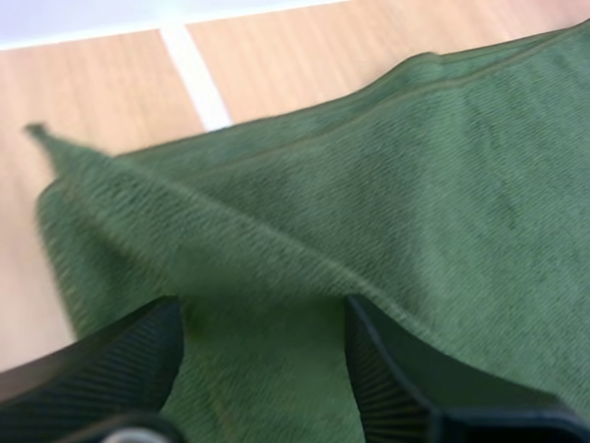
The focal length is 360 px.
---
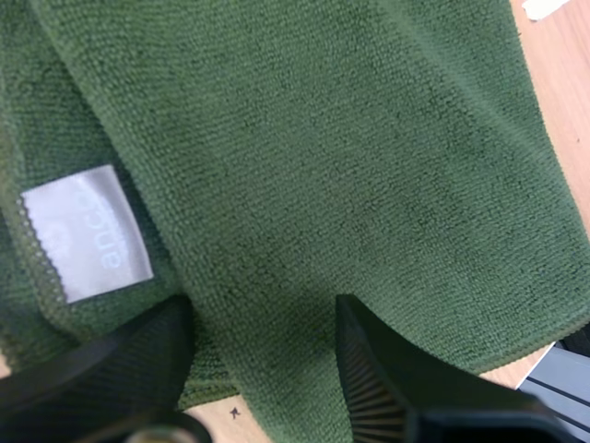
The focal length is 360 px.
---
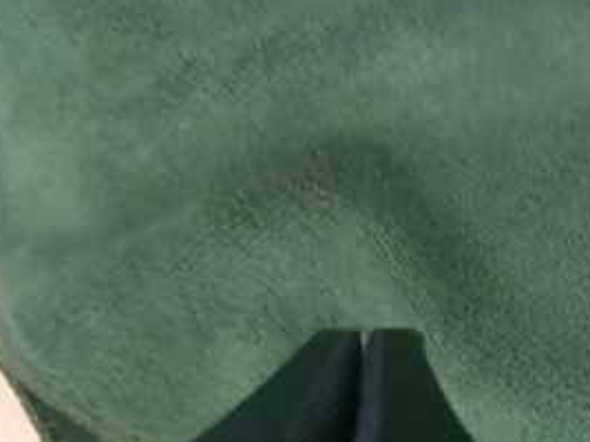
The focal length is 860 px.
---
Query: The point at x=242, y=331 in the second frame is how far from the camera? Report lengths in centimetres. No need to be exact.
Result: approximately 11 centimeters
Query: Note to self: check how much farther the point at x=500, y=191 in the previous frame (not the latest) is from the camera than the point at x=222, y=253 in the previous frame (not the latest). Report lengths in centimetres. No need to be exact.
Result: approximately 5 centimeters
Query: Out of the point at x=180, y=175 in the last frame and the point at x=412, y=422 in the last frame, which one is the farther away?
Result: the point at x=180, y=175 in the last frame
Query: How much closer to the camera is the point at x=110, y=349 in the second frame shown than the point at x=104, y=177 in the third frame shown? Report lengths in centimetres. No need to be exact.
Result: 17 centimeters
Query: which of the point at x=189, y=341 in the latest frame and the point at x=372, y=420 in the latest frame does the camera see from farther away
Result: the point at x=189, y=341 in the latest frame
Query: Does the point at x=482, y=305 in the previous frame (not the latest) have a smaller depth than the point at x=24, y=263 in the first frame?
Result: nope
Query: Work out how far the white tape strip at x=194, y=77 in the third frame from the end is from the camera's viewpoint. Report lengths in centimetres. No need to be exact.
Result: approximately 16 centimeters
